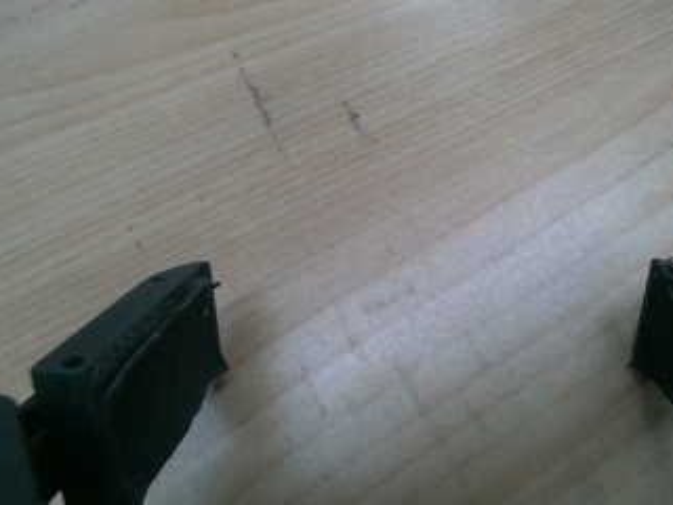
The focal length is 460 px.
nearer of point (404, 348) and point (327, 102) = point (404, 348)
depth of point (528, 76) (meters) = 0.12
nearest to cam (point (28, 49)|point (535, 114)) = point (535, 114)
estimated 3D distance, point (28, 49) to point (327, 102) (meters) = 0.10
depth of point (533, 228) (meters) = 0.11
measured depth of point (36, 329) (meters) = 0.12
